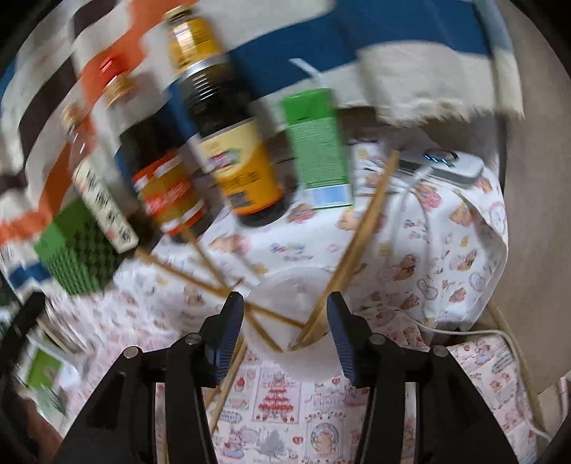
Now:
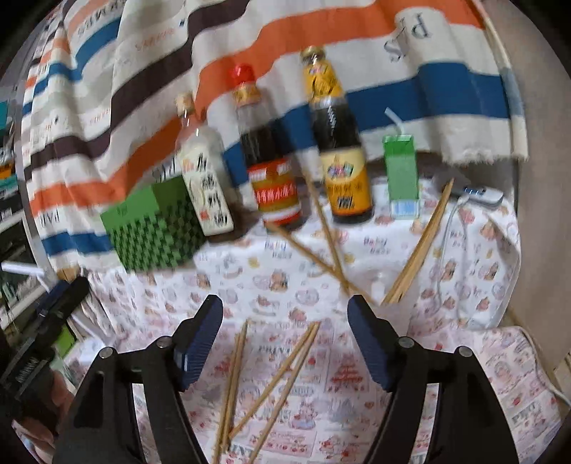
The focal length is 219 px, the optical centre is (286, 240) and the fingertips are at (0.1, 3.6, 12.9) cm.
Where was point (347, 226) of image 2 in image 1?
[249, 230]
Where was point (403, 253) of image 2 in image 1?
[332, 257]
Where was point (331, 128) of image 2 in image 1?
[202, 104]
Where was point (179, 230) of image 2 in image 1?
[91, 255]
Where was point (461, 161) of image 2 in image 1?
[413, 116]
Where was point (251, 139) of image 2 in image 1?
[127, 141]
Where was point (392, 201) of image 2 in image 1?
[310, 188]
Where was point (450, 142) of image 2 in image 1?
[388, 87]
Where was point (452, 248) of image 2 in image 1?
[409, 241]
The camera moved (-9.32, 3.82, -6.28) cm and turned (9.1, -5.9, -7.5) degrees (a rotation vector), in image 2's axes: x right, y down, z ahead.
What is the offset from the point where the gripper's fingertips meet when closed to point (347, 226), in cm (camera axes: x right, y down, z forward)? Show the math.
In image 1: (249, 230)
Lens distortion: small
Corrected for the turn = (249, 230) rotated by (-9.1, 5.9, 7.5) degrees = (271, 261)
Disparity in x = 271 − 347 = -76 px
Pixels from centre = 271 − 286 = -15 px
Depth = (focal length × move right − pixels from centre × move ahead) ÷ disparity = (219 × (-9.32) − (-15) × (-6.28)) ÷ (-76) = (-2041.08 − 94.2) ÷ (-76) = -2135.28 ÷ (-76) = 28.1 cm
Right of the camera ≈ 8.0 cm
Down from the camera ≈ -1.8 cm
Offset = (right, down, depth) − fingertips = (8.0, -1.8, 28.1) − (0.1, 3.6, 12.9) = (7.9, -5.4, 15.2) cm
Between the fingers? no
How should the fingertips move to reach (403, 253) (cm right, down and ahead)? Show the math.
In image 1: (332, 257)
Lens distortion: too large to triangulate
Depth ≈ 26.0 cm
Right of the camera ≈ 15.4 cm
Down from the camera ≈ 1.8 cm
Offset = (right, down, depth) − fingertips = (15.4, 1.8, 26.0) − (0.1, 3.6, 12.9) = (15.3, -1.8, 13.1) cm
Between the fingers? no
